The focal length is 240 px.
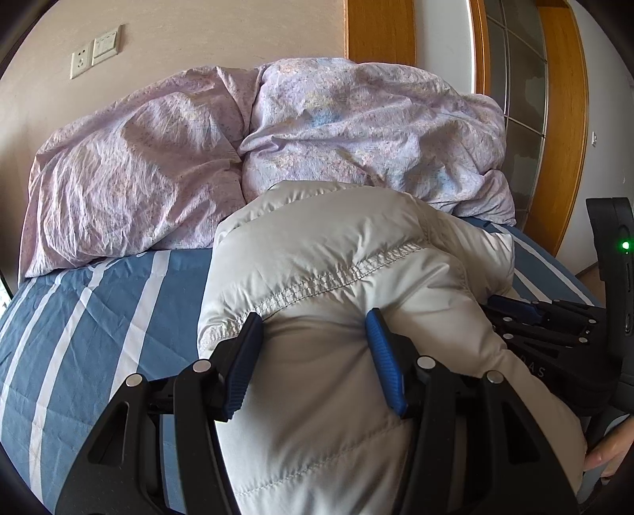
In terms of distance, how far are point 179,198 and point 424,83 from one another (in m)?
0.449

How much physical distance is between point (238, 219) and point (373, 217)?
98 millimetres

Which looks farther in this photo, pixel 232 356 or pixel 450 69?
pixel 450 69

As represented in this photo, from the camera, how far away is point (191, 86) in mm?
302

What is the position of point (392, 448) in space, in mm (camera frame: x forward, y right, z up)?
(69, 29, -73)

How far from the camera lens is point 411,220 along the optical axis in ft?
0.492

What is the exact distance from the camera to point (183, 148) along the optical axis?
1.044 feet

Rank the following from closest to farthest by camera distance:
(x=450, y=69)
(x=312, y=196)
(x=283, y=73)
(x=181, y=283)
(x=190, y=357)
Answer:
(x=312, y=196) < (x=190, y=357) < (x=181, y=283) < (x=283, y=73) < (x=450, y=69)

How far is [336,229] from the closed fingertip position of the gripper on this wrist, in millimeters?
53

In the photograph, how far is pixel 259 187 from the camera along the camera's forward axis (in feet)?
1.148

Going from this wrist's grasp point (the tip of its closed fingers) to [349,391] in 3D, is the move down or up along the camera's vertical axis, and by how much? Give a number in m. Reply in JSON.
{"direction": "down", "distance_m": 0.022}

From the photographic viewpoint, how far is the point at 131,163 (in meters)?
0.268

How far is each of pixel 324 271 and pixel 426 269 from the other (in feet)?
0.186

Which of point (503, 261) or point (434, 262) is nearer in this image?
point (434, 262)

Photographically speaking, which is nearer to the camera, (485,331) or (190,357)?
(485,331)

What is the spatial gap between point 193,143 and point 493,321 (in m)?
0.432

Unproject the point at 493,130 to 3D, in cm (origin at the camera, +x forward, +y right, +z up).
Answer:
(39.5, 41.0, 29.2)

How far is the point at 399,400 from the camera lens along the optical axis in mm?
66

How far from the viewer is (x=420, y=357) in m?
0.076

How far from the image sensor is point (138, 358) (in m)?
0.178

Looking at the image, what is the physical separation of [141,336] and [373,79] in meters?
0.481

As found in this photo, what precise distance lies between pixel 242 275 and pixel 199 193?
0.783ft

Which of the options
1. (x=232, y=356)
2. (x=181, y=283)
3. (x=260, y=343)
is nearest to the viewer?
(x=232, y=356)

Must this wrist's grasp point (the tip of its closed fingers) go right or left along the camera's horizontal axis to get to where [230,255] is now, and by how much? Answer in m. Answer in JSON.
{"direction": "left", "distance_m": 0.055}

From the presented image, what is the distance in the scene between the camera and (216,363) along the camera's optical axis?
78 millimetres

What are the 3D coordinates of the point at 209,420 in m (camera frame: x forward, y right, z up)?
(0.052, -0.030, -0.046)

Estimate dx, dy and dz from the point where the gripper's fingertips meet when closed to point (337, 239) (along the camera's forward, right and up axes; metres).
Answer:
(0.007, 0.012, 0.045)
